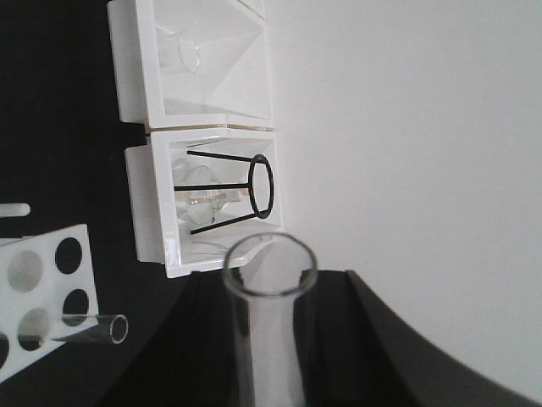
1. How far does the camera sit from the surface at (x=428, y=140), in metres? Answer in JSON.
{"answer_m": 0.564}
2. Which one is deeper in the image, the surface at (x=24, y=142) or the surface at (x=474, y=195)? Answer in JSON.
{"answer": "surface at (x=474, y=195)"}
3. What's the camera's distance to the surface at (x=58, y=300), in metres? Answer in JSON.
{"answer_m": 0.257}
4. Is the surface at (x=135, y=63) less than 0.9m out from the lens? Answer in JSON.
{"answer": true}
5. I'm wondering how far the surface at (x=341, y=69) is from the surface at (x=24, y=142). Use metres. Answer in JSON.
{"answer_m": 0.401}
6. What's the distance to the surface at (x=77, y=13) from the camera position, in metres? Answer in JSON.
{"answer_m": 0.437}
